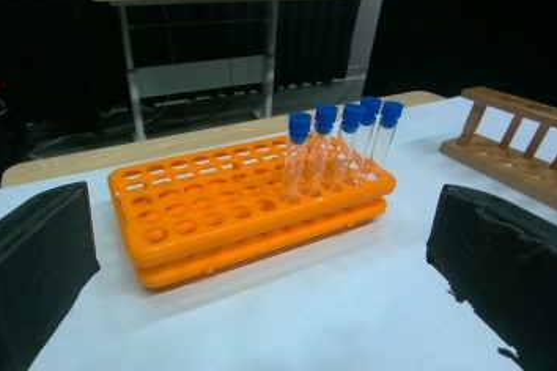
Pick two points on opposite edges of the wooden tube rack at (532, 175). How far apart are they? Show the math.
Physical span ≈ 9.0 cm
Edge pixels: (500, 179), (531, 100)
Apparent span = √((531 - 500)² + (179 - 100)²) = 85 px
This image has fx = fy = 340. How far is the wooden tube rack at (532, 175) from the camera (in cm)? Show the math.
Depth = focal length · physical span / apparent span = 340 · 9.0 / 85 = 36.0 cm
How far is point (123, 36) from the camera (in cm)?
153.0
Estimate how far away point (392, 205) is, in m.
0.359
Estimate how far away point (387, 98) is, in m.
0.695
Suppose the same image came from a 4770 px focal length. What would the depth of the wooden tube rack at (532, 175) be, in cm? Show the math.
Depth = focal length · physical span / apparent span = 4770 · 9.0 / 85 = 505.1 cm
